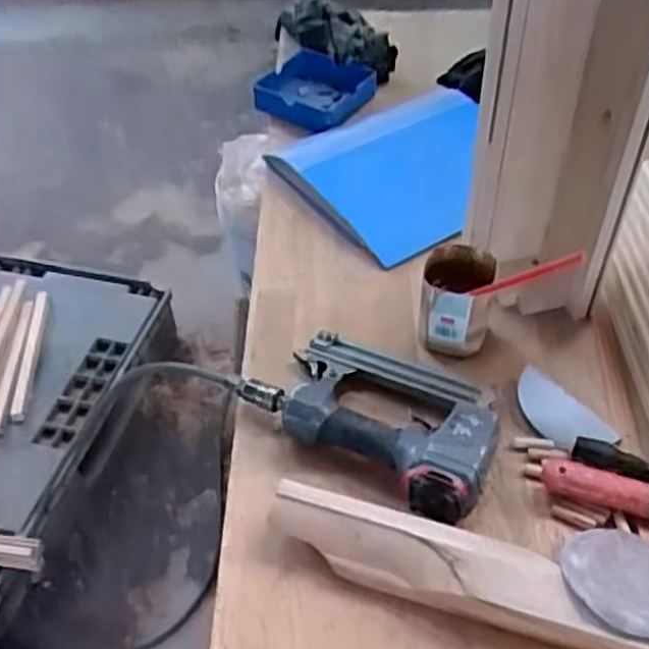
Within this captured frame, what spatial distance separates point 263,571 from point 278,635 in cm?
5.6

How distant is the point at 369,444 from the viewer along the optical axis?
0.685 m

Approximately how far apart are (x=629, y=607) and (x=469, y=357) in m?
0.318

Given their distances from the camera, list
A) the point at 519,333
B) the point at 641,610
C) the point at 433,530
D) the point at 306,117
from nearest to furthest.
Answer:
the point at 641,610 < the point at 433,530 < the point at 519,333 < the point at 306,117

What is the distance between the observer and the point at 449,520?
2.058ft

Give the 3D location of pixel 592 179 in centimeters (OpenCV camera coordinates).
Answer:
(27.5, -14.8, 75.8)

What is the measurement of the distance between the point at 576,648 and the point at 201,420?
4.125 feet

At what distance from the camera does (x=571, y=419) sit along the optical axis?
70.8 centimetres

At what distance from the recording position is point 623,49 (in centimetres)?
64.7

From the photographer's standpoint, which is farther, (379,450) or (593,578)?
(379,450)

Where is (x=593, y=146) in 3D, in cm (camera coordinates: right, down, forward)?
(26.8, -17.7, 73.7)

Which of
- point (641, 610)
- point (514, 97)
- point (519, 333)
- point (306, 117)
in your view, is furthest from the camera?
point (306, 117)

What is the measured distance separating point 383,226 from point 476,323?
1.559 feet

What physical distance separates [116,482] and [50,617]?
289 mm

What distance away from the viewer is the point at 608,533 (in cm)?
63.2

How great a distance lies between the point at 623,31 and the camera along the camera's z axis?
2.090ft

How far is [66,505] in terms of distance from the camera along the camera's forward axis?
1521 mm

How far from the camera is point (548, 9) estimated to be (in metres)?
0.677

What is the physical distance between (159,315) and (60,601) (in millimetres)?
644

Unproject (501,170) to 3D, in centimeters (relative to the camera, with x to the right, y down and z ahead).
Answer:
(18.8, -16.2, 78.4)

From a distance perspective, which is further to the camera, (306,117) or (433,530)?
(306,117)

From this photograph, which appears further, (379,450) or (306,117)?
(306,117)

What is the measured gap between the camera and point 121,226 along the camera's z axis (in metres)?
1.979
